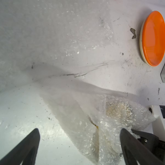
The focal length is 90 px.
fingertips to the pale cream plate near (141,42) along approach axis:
22.0 cm
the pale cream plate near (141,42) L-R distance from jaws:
Right 16.9 cm
